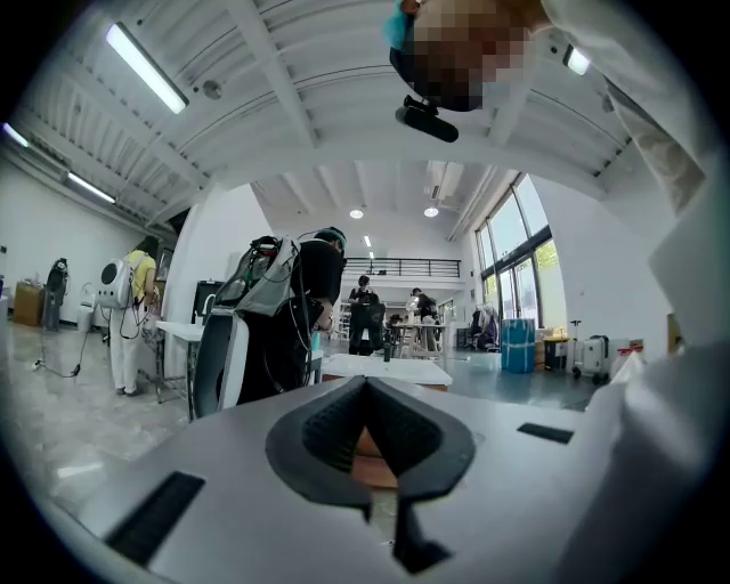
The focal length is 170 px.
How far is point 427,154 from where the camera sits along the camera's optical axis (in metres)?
1.39

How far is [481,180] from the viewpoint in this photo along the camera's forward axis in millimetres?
3839

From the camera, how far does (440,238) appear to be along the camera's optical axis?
6174mm

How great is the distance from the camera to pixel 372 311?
97.12 inches

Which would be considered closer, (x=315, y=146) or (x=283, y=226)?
(x=315, y=146)

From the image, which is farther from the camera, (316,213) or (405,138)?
(316,213)

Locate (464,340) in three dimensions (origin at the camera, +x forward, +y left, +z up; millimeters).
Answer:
(5449, -3530, -1723)

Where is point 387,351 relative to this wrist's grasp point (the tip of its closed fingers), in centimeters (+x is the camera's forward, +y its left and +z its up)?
(93.1, -13.4, -32.5)

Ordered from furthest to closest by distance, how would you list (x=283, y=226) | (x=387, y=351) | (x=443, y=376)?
(x=283, y=226)
(x=387, y=351)
(x=443, y=376)

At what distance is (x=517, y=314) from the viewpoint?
3622 mm

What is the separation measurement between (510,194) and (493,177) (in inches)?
26.69

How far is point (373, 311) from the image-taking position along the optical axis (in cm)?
246.8

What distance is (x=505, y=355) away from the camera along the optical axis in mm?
2429

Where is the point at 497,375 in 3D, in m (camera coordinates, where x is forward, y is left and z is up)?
(2.186, -2.132, -1.349)

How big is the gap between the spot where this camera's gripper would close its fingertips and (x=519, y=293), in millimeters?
5326

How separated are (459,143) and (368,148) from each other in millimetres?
919

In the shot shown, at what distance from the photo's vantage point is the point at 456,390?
6.133ft

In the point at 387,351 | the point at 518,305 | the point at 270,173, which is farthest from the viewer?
the point at 518,305

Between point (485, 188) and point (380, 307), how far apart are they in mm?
4955

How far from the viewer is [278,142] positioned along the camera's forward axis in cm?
149.0

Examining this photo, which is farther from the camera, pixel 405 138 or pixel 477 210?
pixel 477 210

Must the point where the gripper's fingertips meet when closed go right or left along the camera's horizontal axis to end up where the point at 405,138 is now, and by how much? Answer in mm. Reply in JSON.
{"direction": "right", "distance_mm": 401}

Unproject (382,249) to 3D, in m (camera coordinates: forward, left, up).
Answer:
(6.398, -0.688, 1.616)

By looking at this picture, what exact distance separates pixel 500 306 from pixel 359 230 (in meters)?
5.48

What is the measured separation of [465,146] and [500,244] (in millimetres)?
4370

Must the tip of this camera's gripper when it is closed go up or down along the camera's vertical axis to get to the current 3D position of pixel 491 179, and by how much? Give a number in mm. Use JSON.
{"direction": "up", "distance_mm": 3234}

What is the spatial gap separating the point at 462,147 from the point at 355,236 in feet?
17.84
